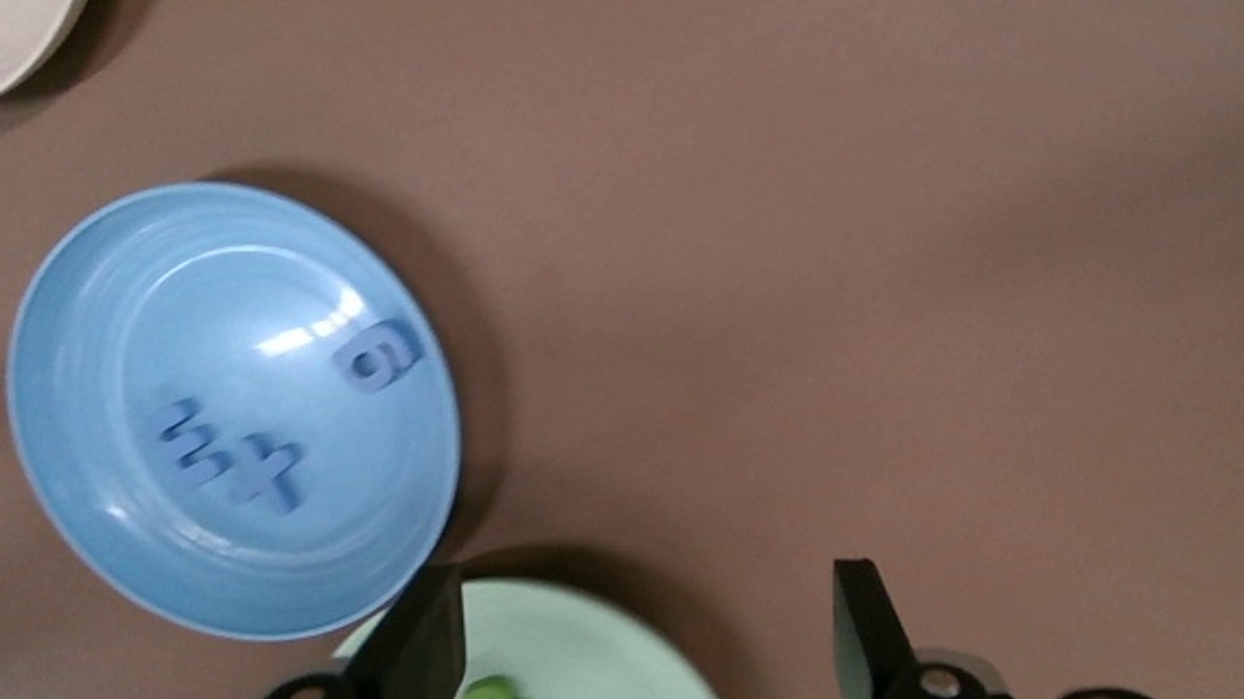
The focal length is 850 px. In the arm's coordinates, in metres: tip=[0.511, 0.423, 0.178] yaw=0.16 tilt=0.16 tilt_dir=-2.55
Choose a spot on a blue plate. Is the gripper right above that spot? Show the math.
Blue plate: pixel (235, 403)
Going straight down, the gripper lands at: (737, 348)
Error right in the picture ≈ -0.216 m
Error up in the picture ≈ -0.027 m
Picture right, in the arm's axes = (cos(yaw), sin(yaw)) = (cos(0.16), sin(0.16)) = (0.987, 0.159)
Picture up, in the arm's axes = (-sin(yaw), cos(yaw)) = (-0.159, 0.987)
Move = error right × picture right + error up × picture up = -0.216 × (0.987, 0.159) + (-0.027) × (-0.159, 0.987) = (-0.209, -0.061) m
New position = tip + move = (0.511, 0.423) + (-0.209, -0.061) = (0.302, 0.362) m
Length of the move = √((-0.209)² + (-0.061)²) = 0.218 m
Lined up (within 0.02 m)? 0.218 ≥ 0.02, so no
